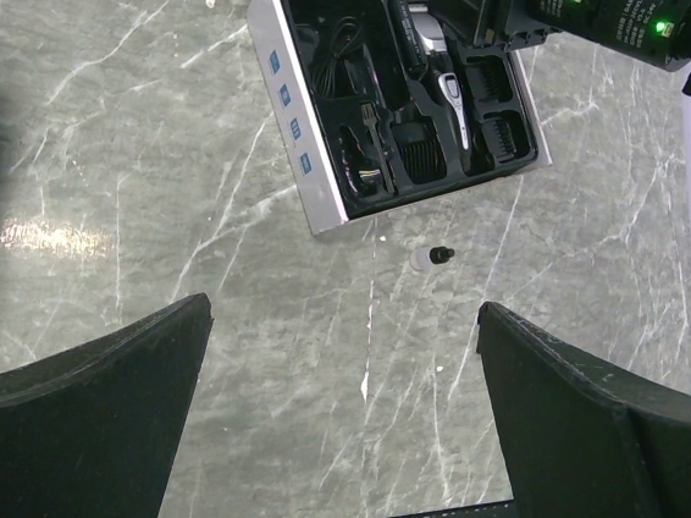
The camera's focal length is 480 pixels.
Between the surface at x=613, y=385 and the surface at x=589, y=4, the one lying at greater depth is the surface at x=589, y=4.
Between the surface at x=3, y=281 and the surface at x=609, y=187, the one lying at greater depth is the surface at x=609, y=187.
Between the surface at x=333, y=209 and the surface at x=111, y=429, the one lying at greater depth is the surface at x=333, y=209.
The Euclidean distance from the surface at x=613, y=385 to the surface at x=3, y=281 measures 36.1 centimeters.
